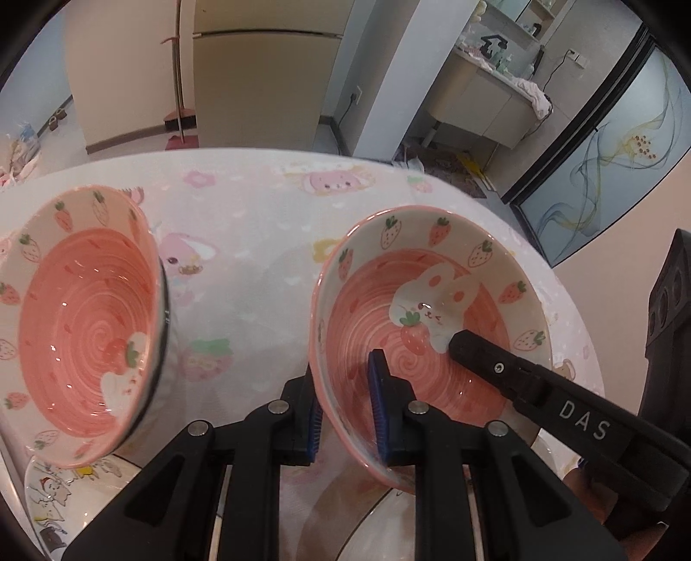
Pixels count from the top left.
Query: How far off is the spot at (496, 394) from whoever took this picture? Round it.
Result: 12 centimetres or so.
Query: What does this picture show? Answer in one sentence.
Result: It shows a black gripper at a table with strawberry-patterned bowls on a cartoon-print tablecloth, with a room and a washbasin in the background.
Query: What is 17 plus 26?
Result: 17 plus 26 is 43.
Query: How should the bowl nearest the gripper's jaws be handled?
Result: Gently, by the rim.
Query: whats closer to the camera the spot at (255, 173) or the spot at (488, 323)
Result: It looks like the spot at (488, 323) is nearer.
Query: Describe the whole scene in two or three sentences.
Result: A black gripper reaches over a table covered with a pale cloth printed with cute cartoon designs, where pink and white bowls decorated with strawberries and a rabbit sit near other patterned dishes. Behind the table are a beige cabinet or fridge-like unit, a washbasin area and a frosted glass panel with a swirling floral design.
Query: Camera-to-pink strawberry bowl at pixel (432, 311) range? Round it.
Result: The camera is 15 centimetres from the pink strawberry bowl at pixel (432, 311).
